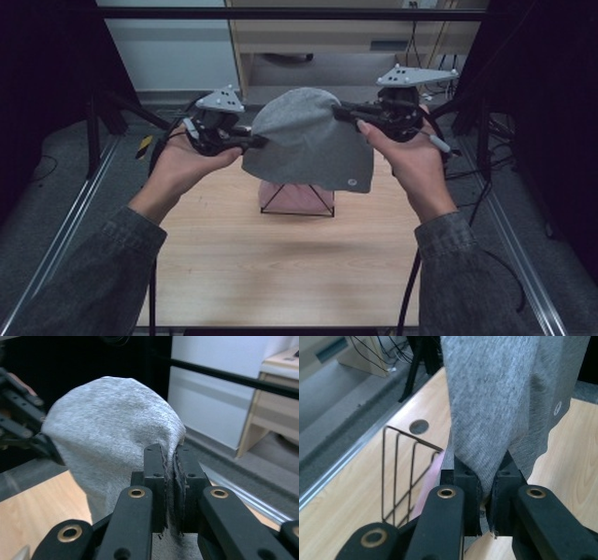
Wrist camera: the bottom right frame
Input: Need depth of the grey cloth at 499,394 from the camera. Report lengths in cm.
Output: 7.6
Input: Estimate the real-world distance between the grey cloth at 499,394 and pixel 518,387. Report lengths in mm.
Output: 7
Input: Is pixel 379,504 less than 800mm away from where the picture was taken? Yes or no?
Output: yes
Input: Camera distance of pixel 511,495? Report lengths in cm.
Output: 7.8
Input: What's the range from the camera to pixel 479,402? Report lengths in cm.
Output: 7.6
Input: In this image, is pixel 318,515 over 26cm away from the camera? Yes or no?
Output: yes
